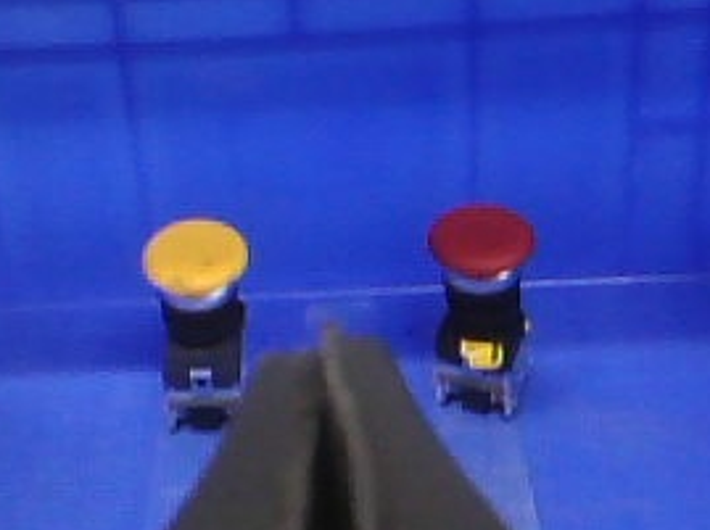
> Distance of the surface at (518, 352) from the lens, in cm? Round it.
Approx. 51 cm
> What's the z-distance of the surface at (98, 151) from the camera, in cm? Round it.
Approx. 53 cm
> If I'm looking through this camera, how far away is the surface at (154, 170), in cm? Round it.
Approx. 54 cm
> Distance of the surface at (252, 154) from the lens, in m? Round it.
Approx. 0.53 m
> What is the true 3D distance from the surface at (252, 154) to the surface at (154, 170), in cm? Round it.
Approx. 4 cm
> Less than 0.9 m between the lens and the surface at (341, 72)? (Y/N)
Y
